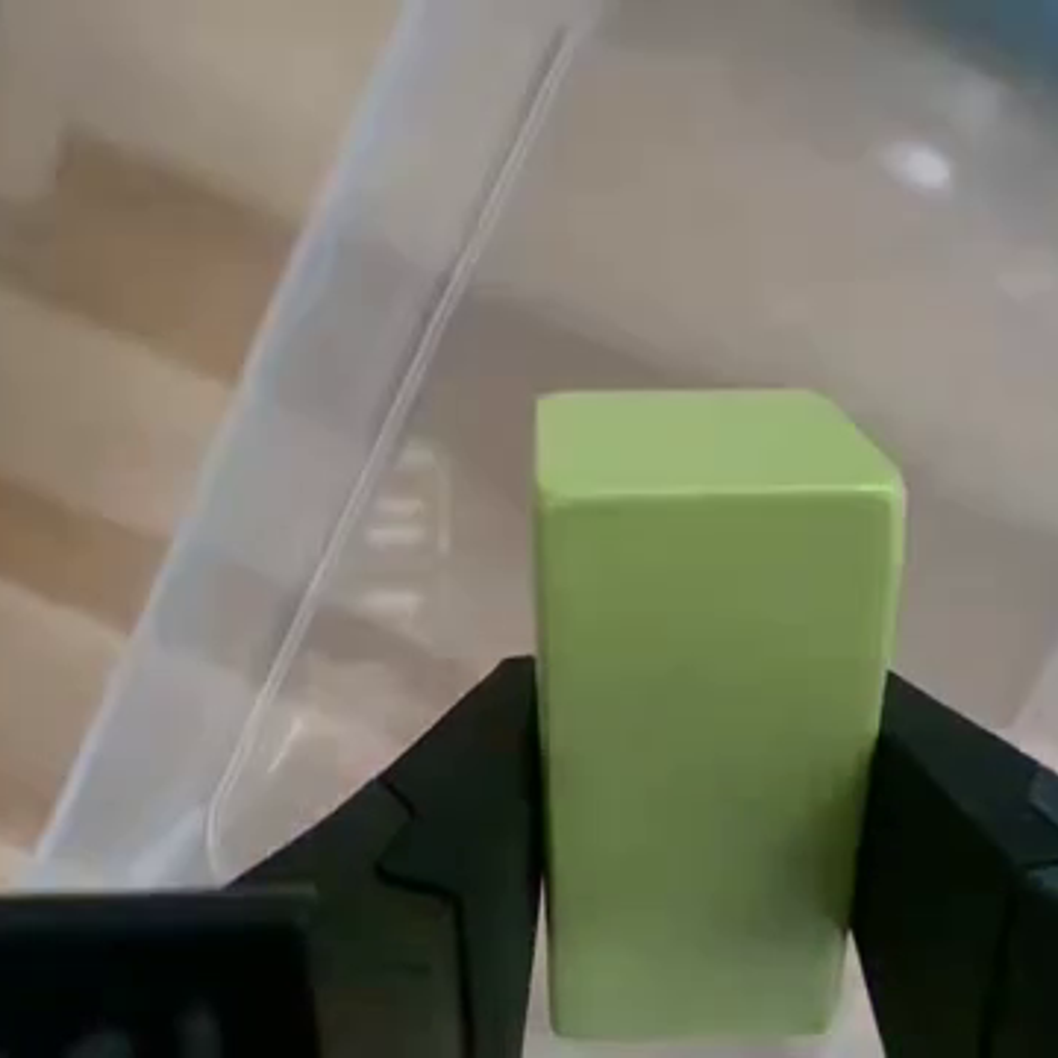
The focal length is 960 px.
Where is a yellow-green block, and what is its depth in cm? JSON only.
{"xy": [721, 498], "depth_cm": 7.3}
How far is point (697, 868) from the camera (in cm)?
8.6
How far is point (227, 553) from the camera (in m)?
0.156
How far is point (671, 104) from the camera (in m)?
0.146
